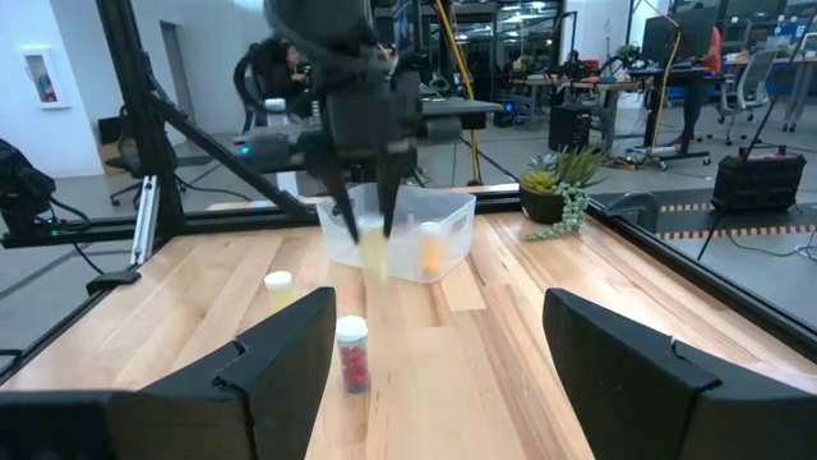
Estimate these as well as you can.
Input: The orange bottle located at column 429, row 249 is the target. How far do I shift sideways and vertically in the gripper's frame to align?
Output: right: 1.8 cm, down: 14.0 cm
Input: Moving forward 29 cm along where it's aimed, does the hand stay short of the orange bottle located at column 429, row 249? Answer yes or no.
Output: yes
